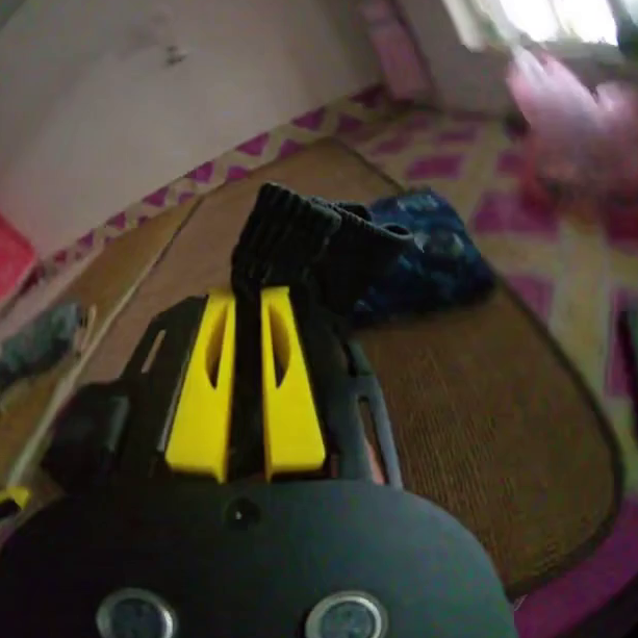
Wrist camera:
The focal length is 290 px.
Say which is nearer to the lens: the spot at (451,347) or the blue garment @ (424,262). spot at (451,347)
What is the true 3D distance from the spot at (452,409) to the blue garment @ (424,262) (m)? 0.263
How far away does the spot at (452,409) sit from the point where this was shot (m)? 0.378
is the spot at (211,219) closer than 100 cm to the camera No
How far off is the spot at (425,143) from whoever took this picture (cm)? 113.5
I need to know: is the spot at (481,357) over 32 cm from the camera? Yes
